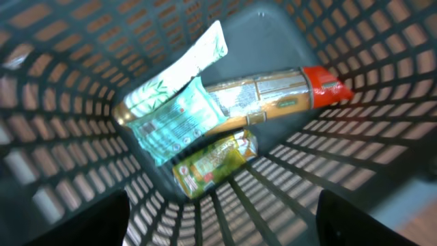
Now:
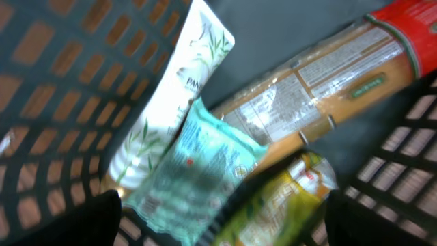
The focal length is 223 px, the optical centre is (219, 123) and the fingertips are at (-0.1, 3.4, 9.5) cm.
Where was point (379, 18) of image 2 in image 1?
[304, 71]
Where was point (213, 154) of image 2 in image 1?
[197, 110]
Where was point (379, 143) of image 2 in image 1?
[285, 138]
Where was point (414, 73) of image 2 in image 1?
[310, 105]
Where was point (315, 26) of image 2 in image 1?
[275, 62]
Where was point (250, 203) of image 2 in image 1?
[206, 147]
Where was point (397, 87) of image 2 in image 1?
[302, 109]
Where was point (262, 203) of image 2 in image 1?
[214, 147]
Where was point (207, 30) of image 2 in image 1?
[215, 40]
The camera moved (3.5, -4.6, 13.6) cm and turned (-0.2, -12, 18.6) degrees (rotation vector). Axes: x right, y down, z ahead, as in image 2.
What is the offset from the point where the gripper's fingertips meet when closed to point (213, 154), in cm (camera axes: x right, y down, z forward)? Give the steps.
Same point in image 1: (197, 110)
Lens distortion: small
With the camera's turn undone = (197, 110) rotated by (0.2, 12, -18.6) degrees = (240, 109)
Shift in y = 109 - 154 = -45 px
Pixels from centre = 109 - 123 = -14 px
Depth = (focal length · move down - pixels from centre · move ahead) / shift = (223 · (-4.6) - (-14) · 13.6) / (-45) = (-1025.8 - (-190.4)) / (-45) = -835.4 / (-45) = 18.6 cm
Right of the camera = (x - centre x) · depth / focal length = (213 - 219) · 18.6 / 223 = -0.5 cm
Down from the camera = (y - centre y) · depth / focal length = (154 - 123) · 18.6 / 223 = 2.6 cm
From the fingertips = (right, down, depth) - fingertips = (-0.5, 2.6, 18.6) - (-0.1, 3.4, 9.5) = (-0.4, -0.8, 9.1) cm
Between the fingers? no
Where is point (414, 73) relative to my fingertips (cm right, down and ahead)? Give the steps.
Same point in image 1: (310, 105)
Lens distortion: small
With the camera's turn undone = (310, 105) rotated by (0.2, 12, -18.6) degrees = (357, 63)
Shift in x = 357 - 414 = -57 px
Pixels from centre = 357 - 219 = 138 px
Depth = (focal length · move right - pixels from centre · move ahead) / shift = (223 · 3.5 - 138 · 13.6) / (-57) = (780.5 - 1876.8) / (-57) = -1096.3 / (-57) = 19.2 cm
Right of the camera ≈ 17.1 cm
Down from the camera ≈ -4.4 cm
From the fingertips = (right, down, depth) - fingertips = (17.1, -4.4, 19.2) - (-0.1, 3.4, 9.5) = (17.2, -7.8, 9.7) cm
Between the fingers? no
